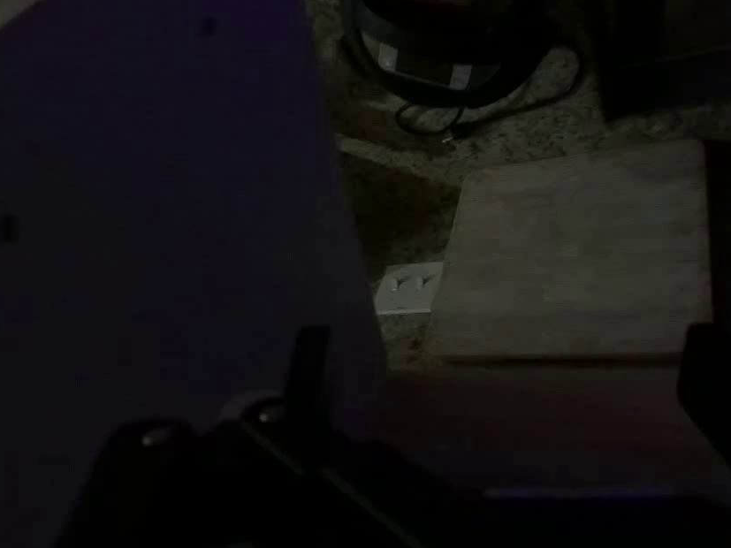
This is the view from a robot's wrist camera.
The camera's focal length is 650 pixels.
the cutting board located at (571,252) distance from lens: 929 mm.
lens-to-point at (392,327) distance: 1042 mm.
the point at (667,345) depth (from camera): 773 mm.
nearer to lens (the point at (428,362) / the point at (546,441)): The point at (546,441).
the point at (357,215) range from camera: 1308 mm.
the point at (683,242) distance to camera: 858 mm.
